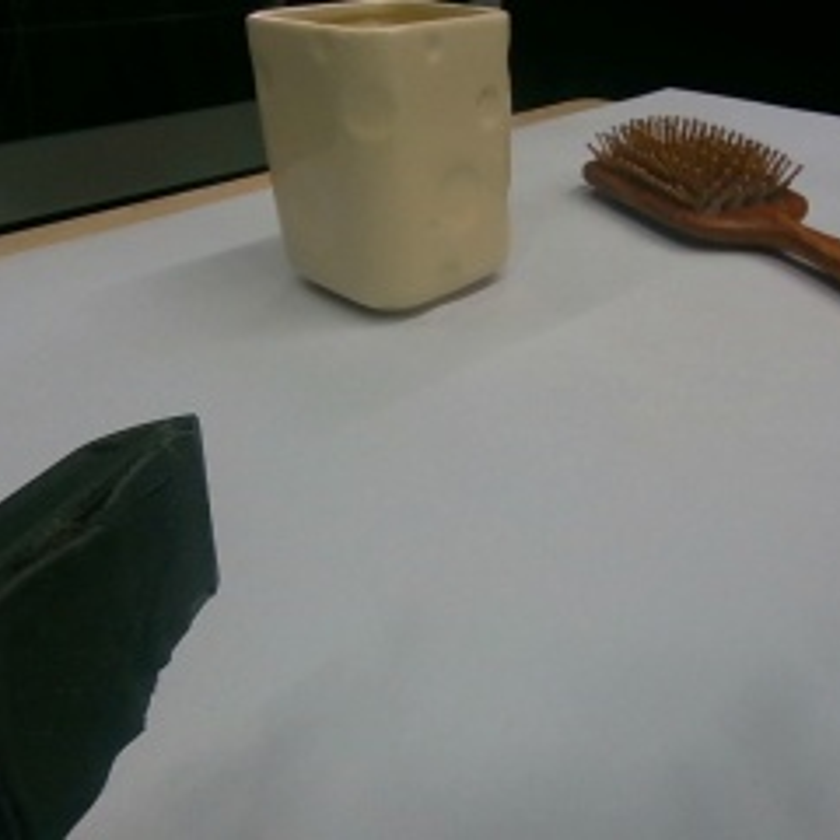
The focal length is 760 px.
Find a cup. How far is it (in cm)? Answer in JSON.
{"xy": [383, 71], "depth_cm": 26.5}
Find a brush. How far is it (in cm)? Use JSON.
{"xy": [701, 180], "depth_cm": 39.4}
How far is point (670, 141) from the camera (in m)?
0.435
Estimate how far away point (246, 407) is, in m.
0.267
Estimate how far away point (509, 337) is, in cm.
31.1
